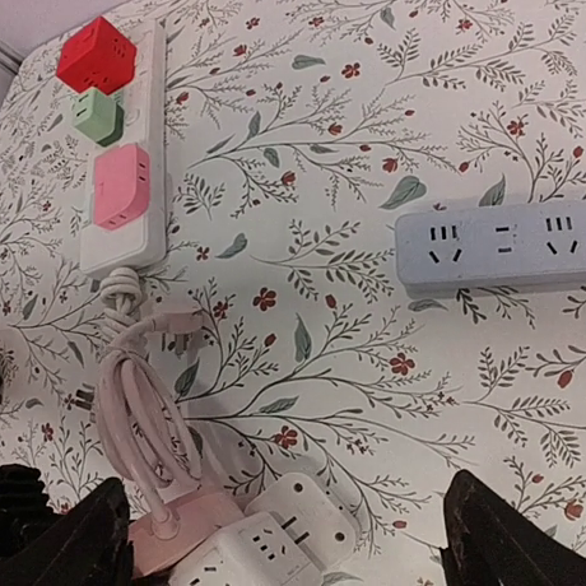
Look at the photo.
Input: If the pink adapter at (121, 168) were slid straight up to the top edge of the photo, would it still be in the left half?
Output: yes
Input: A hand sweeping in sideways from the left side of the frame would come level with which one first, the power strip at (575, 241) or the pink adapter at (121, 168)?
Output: the pink adapter
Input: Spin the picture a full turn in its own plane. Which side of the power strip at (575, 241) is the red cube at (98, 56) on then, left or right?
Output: left
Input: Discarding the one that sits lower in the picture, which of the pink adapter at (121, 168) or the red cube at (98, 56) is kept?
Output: the red cube
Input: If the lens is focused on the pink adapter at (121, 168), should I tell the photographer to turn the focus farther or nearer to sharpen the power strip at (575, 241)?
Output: nearer
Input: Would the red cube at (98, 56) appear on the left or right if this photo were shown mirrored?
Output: right
